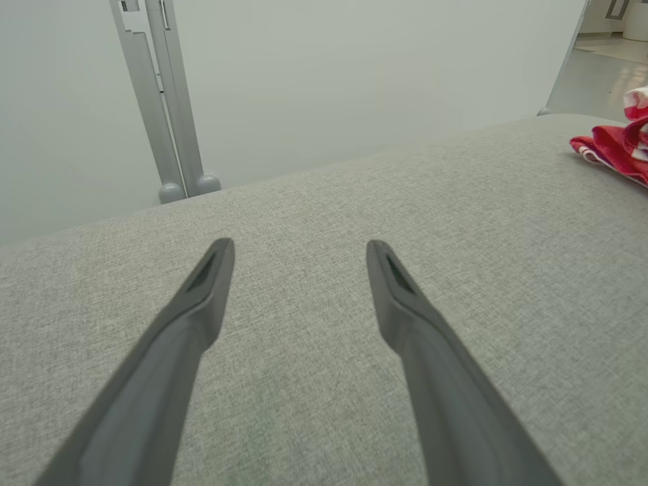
The grey post @ column 179, row 101 — depth? Use a full sentence. -> Seen from the camera, the grey post @ column 179, row 101 lies at a depth of 18.7 inches.
Is the surface at column 331, row 221 farther from the camera than the surface at column 543, row 111? Return a boolean. -> false
Is the surface at column 271, row 34 more distant from the camera than 30 inches? Return a boolean. -> false
What's the spatial distance between the grey post @ column 179, row 101 and the surface at column 472, row 316? Use a full sentence. -> A string stretched from the grey post @ column 179, row 101 to the surface at column 472, row 316 would measure 19.4 inches.
Length of the straight line joining the surface at column 67, row 151 and the surface at column 543, row 111? Use a full sentence. -> The actual distance between the surface at column 67, row 151 and the surface at column 543, row 111 is close to 43.9 inches.
In terms of distance to the camera, which is greater: the surface at column 578, row 389 or the surface at column 472, row 316? Use a full sentence. -> Measured from the camera, the farther of the surface at column 578, row 389 and the surface at column 472, row 316 is the surface at column 472, row 316.
